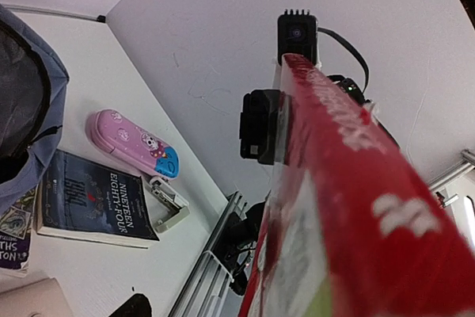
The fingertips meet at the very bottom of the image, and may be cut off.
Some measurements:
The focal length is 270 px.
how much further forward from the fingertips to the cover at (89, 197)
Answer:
around 25.7 centimetres
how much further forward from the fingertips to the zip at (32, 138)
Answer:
around 17.9 centimetres
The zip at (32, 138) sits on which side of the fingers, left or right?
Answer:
left
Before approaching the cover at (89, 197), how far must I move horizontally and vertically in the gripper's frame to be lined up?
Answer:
24.9 centimetres left, 11.2 centimetres down
